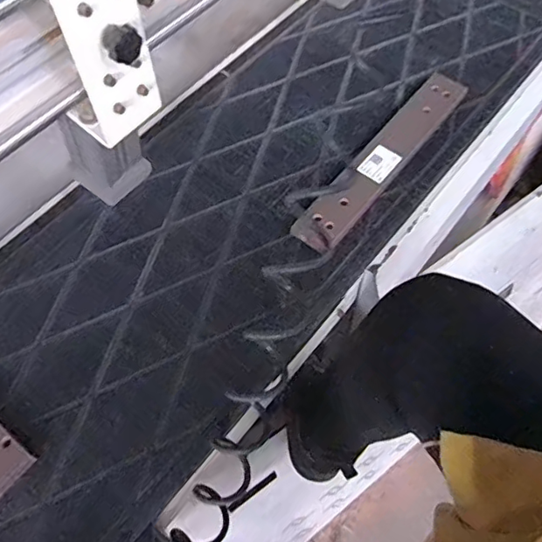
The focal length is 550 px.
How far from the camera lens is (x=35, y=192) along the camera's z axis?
1.149m

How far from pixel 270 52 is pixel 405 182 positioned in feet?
1.095

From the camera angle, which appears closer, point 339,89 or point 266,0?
point 339,89

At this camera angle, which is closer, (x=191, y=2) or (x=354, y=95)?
(x=191, y=2)

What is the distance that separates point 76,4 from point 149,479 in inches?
18.19

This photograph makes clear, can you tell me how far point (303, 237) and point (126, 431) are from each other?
1.059 feet

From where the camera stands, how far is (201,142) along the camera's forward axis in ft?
2.623

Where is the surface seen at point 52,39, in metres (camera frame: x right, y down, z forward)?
(-0.184, -0.194, 0.460)

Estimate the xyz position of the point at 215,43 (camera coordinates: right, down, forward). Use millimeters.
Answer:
(-127, -521, 1251)

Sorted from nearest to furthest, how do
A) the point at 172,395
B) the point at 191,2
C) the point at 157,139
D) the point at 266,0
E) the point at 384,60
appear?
the point at 191,2 → the point at 172,395 → the point at 157,139 → the point at 384,60 → the point at 266,0

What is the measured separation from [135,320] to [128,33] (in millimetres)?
349

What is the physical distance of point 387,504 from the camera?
1.254 metres

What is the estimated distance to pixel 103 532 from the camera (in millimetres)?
563

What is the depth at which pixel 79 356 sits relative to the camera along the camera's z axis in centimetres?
65.3

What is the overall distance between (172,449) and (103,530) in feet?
0.338

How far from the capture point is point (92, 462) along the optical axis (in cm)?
59.4

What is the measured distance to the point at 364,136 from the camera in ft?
2.690

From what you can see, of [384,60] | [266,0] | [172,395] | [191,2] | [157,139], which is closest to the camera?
[191,2]

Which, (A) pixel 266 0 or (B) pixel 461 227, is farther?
(A) pixel 266 0

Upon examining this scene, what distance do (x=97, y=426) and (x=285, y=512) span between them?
0.619 m

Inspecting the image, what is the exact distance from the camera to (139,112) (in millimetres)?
527

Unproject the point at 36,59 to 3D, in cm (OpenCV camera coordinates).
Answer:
(-19.9, -17.9, 46.4)

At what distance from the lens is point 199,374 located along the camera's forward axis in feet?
2.124
